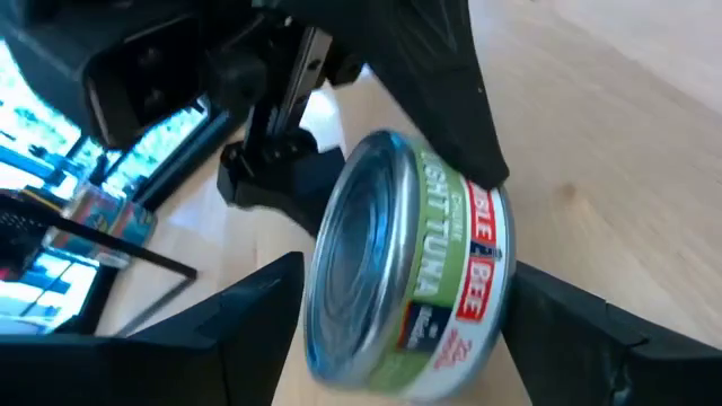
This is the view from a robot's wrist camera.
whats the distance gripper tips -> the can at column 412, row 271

Roughly 26 millimetres.

